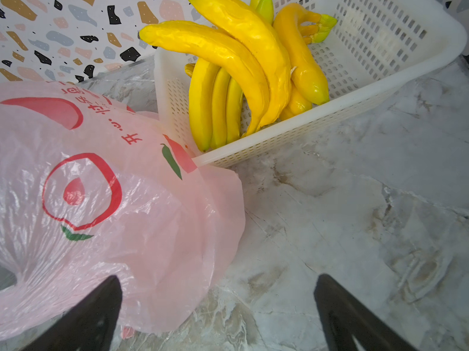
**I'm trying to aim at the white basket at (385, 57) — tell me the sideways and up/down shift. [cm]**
Right by 22.0 cm and up by 9.7 cm

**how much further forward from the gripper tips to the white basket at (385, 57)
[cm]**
About 24.2 cm

